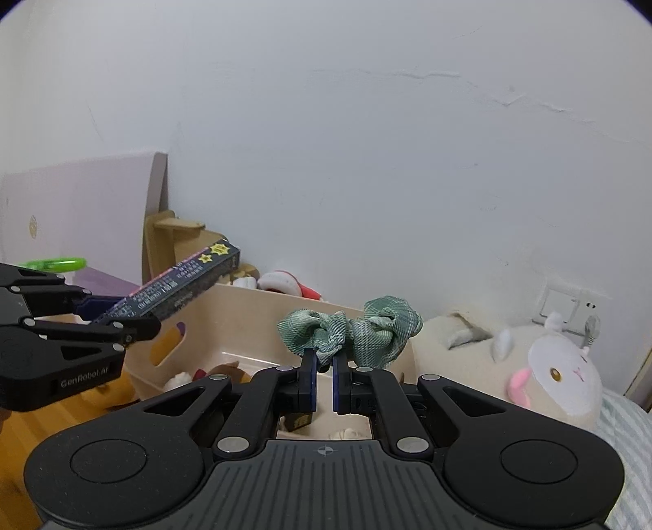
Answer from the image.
Between the spot at <88, 271> and the spot at <569, 351>, the more distant from the lens is the spot at <88, 271>.
A straight line from the spot at <225, 261> to the spot at <198, 317> would be 17.6 centimeters long.
Looking at the spot at <198, 317> and the spot at <225, 261>, the one further back is the spot at <198, 317>.
